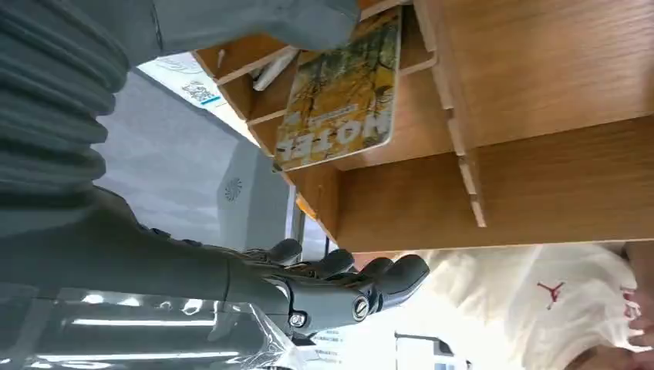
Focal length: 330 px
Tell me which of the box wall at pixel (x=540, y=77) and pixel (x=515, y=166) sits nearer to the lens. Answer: box wall at pixel (x=540, y=77)
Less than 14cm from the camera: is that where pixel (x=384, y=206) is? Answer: No
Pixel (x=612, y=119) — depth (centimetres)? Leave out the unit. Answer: 17.1
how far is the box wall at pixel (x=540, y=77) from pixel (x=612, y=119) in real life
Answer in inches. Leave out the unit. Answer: 1.9
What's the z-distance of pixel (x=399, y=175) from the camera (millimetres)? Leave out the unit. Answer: 223
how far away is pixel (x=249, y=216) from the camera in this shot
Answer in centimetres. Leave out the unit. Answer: 112.9
